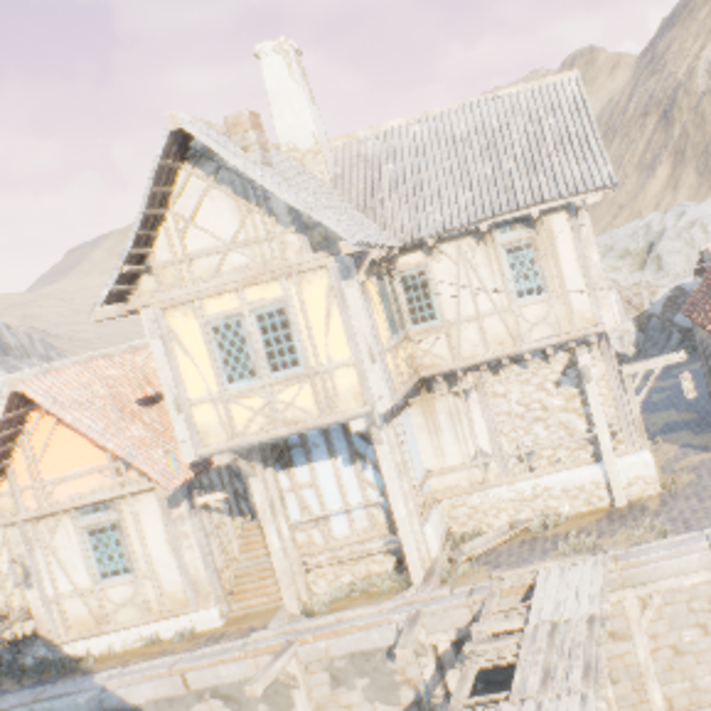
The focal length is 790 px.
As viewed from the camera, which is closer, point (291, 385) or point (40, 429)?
point (291, 385)

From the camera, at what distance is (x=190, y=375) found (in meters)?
15.9

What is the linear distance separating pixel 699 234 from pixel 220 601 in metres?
29.3

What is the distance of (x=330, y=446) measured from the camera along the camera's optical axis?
17.6 m

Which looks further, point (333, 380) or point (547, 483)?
point (547, 483)

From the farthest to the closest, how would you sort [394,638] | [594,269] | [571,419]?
1. [571,419]
2. [594,269]
3. [394,638]

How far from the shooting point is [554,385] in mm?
17779

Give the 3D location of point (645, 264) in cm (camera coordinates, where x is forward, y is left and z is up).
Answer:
(3589, -1400, 438)

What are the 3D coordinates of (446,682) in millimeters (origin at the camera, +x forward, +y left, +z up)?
(15513, -1846, -6208)

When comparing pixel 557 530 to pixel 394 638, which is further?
pixel 557 530

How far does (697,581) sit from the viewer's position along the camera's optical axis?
13.9 m

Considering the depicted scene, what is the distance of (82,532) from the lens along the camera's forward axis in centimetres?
1916

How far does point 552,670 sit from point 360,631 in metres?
5.16

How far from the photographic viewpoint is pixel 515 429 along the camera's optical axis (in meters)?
18.1

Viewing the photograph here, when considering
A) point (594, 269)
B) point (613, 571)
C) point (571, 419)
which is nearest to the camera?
point (613, 571)

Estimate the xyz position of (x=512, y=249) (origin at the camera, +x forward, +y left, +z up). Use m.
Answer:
(16.98, -3.51, 2.35)

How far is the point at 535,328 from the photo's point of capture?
1712cm

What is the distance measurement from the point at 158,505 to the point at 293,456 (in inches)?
123

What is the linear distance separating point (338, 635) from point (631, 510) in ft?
21.8

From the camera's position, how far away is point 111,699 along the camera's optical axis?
17127mm

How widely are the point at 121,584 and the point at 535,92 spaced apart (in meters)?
14.5

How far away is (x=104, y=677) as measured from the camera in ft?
57.5

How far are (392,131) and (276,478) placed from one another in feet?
28.1
